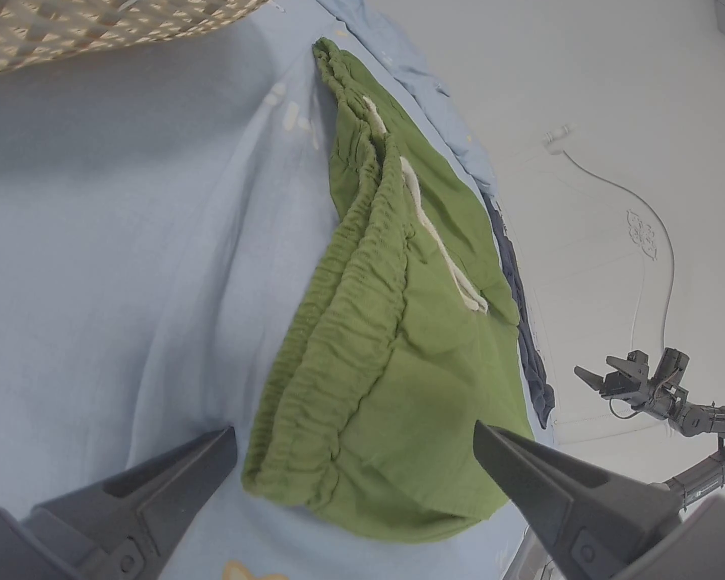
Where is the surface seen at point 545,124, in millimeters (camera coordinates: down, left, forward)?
(-944, -1039, 1156)

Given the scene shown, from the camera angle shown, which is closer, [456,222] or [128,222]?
[128,222]

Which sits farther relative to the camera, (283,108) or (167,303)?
(283,108)

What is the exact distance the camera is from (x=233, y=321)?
3.43 inches

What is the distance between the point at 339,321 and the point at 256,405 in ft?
0.140

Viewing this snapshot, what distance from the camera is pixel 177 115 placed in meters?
0.088

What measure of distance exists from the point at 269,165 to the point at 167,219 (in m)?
0.063

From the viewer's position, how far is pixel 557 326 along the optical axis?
856 millimetres

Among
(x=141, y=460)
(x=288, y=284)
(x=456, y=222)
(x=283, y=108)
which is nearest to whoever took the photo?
(x=141, y=460)

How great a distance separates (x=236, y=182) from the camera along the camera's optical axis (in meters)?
0.104

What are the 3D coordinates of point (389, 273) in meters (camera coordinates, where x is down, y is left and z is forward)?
(-0.006, -0.011, 0.104)

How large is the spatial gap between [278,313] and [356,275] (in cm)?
3.6

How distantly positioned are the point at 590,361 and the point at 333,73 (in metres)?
1.087

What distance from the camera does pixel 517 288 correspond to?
0.694 metres

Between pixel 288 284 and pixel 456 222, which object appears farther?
pixel 456 222

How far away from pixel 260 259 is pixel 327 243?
1.78 inches

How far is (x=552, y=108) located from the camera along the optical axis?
45.32 inches

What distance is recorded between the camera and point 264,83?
0.460 ft

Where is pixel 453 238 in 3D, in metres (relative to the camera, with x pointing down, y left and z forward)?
(-0.050, -0.087, 0.242)

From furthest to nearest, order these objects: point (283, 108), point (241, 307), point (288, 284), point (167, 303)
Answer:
point (283, 108) > point (288, 284) > point (241, 307) > point (167, 303)

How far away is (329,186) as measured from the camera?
0.518ft

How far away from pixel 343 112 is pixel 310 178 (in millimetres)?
46

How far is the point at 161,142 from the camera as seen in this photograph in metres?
0.080
